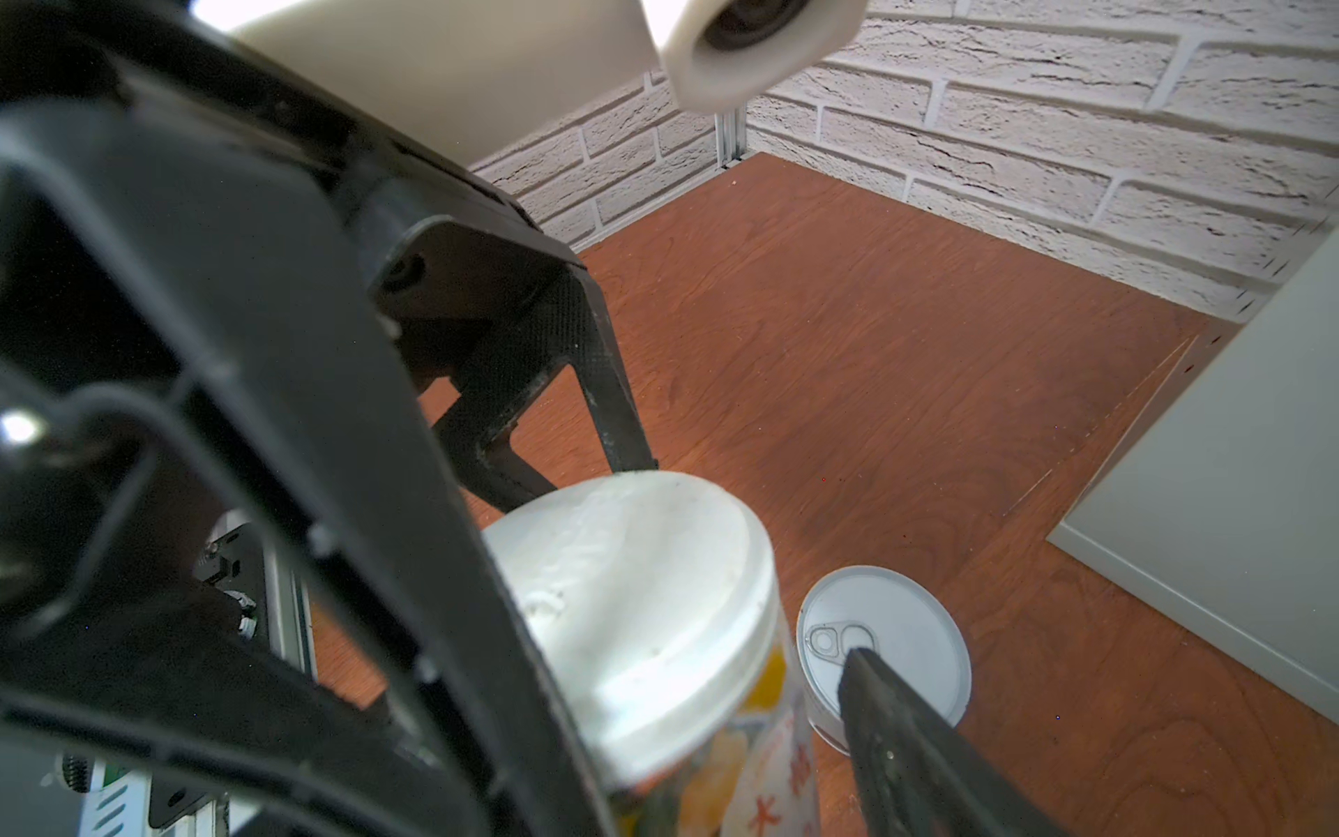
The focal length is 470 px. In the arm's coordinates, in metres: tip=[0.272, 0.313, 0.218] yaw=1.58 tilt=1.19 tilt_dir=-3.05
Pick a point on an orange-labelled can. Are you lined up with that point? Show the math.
Orange-labelled can: at (651, 616)
Going straight down, the gripper lands at: (636, 675)
Gap right in the picture ≈ 0.010 m
Gap up in the picture ≈ -0.002 m
Picture right, in the arm's axes = (cos(yaw), sin(yaw)) = (cos(1.58), sin(1.58)) = (-0.009, 1.000)
Picture up, in the arm's axes = (-sin(yaw), cos(yaw)) = (-1.000, -0.009)
Move = gap right * picture right + gap up * picture up = 0.010 * (-0.009, 1.000) + (-0.002) * (-1.000, -0.009) = (0.002, 0.010) m
New position = tip + move = (0.272, 0.313) + (0.002, 0.010) = (0.274, 0.323) m
Distance to move = sqrt(0.002^2 + 0.010^2) = 0.010 m
Lined up (within 0.02 m)? 0.010 < 0.02, so yes
